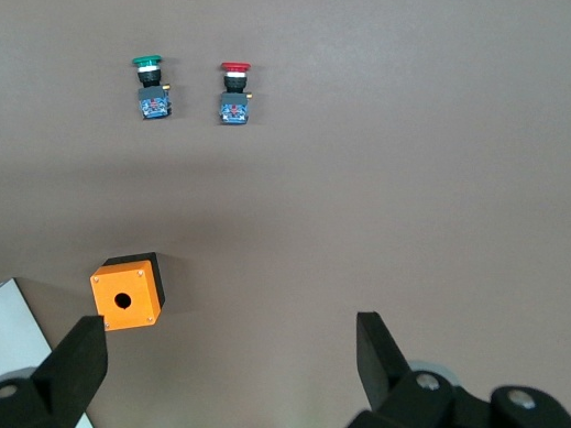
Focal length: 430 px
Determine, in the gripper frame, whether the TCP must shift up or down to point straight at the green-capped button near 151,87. up
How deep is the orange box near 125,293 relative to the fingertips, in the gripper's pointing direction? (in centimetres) 37.3
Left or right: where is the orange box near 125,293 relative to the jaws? left
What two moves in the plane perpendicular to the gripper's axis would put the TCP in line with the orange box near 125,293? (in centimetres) 16.0 left, then 15.0 down
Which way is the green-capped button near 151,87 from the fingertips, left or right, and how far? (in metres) 0.124 left
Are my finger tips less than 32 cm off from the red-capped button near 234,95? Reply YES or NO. NO.
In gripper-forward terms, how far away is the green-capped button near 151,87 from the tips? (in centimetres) 39.6
